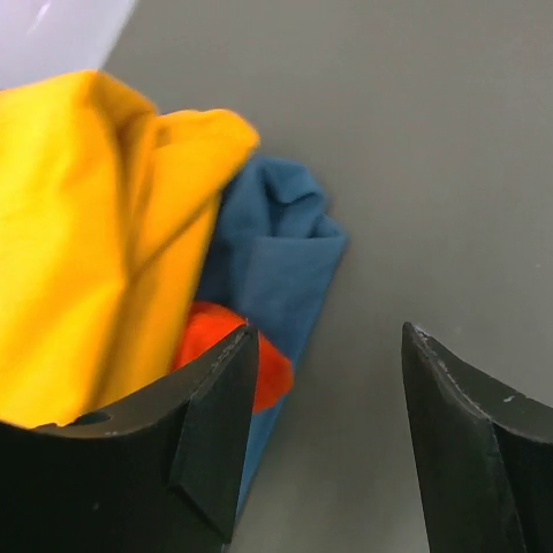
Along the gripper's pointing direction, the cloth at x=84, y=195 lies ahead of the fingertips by 2.4 centimeters.
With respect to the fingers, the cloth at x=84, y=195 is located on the left.
